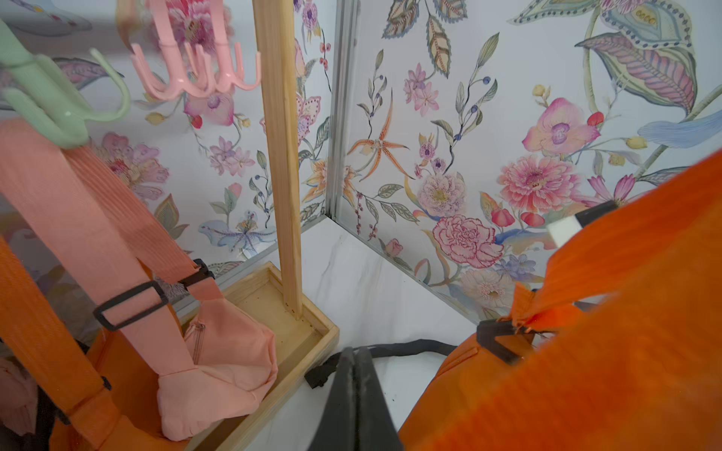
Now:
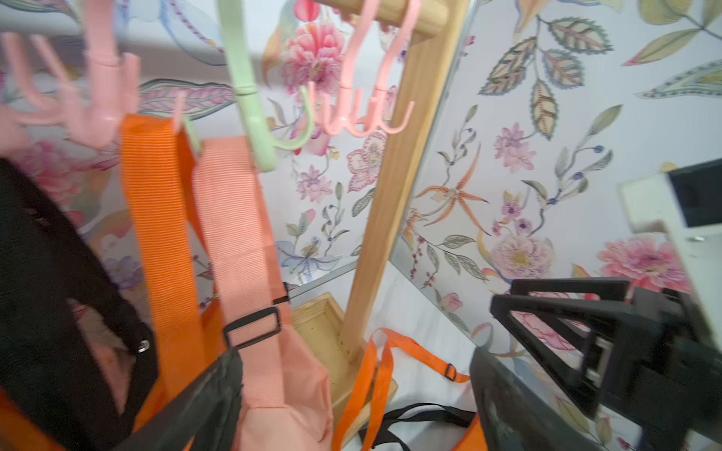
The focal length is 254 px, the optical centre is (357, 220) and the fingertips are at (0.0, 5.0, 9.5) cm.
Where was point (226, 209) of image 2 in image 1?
[43, 194]
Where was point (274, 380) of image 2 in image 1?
[178, 348]
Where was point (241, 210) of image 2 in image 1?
[64, 192]
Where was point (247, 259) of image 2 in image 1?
[96, 240]
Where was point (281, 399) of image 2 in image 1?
[190, 362]
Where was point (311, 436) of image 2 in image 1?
[238, 388]
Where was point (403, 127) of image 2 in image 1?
[260, 82]
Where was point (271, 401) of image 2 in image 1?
[179, 366]
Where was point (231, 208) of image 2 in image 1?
[48, 192]
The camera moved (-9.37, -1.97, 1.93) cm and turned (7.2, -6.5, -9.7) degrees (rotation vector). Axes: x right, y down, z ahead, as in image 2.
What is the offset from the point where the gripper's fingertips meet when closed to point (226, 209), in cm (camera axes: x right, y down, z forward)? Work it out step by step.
In image 1: (43, 194)
Lens distortion: small
With the camera's turn undone = (43, 194) rotated by (-7.2, 6.5, 9.7) degrees = (116, 184)
Shift in x = 116 - 226 = -110 px
Pixels from centre = 116 - 357 = -241 px
Depth = (focal length * move right - pixels from centre * move ahead) / shift = (254 * (-9.37) - (-241) * 1.93) / (-110) = (-2379.98 - (-465.13)) / (-110) = -1914.85 / (-110) = 17.4 cm
Right of the camera = (x - centre x) * depth / focal length = (226 - 357) * 17.4 / 254 = -9.0 cm
Down from the camera = (y - centre y) * depth / focal length = (209 - 220) * 17.4 / 254 = -0.8 cm
From the fingertips = (right, down, depth) - fingertips = (-9.0, -0.8, 17.4) - (0.0, 5.0, 9.5) = (-9.0, -5.8, 7.9) cm
Would closing now pinch that exact spot? no
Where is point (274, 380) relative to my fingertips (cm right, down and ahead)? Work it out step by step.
In image 1: (178, 348)
Lens distortion: small
With the camera's turn undone = (178, 348) rotated by (-7.2, 6.5, 9.7) degrees = (188, 349)
Shift in x = 188 - 274 = -86 px
Pixels from centre = 188 - 357 = -169 px
Depth = (focal length * move right - pixels from centre * move ahead) / shift = (254 * (-9.37) - (-169) * 1.93) / (-86) = (-2379.98 - (-326.17)) / (-86) = -2053.81 / (-86) = 23.9 cm
Right of the camera: about -7.8 cm
Down from the camera: about 14.2 cm
From the fingertips = (right, down, depth) - fingertips = (-7.8, 14.2, 23.9) - (0.0, 5.0, 9.5) = (-7.8, 9.2, 14.4) cm
Would closing now pinch that exact spot? no
